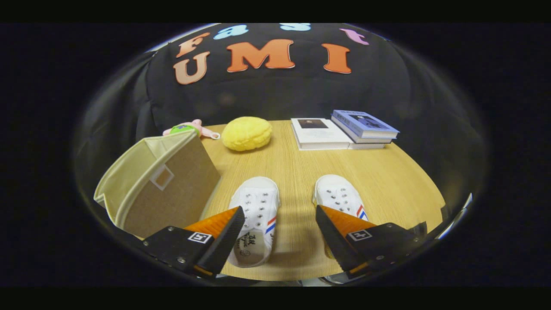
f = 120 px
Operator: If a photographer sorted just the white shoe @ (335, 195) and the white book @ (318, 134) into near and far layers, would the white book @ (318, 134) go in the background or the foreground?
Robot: The background
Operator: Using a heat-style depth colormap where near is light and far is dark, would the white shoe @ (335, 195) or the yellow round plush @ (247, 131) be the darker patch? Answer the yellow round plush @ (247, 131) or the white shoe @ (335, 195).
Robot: The yellow round plush
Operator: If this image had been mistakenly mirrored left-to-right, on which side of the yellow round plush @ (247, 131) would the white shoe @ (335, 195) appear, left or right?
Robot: Left
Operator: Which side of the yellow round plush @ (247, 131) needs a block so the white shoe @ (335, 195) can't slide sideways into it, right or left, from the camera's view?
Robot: Right
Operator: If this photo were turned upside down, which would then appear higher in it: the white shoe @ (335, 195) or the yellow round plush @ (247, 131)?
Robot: The white shoe
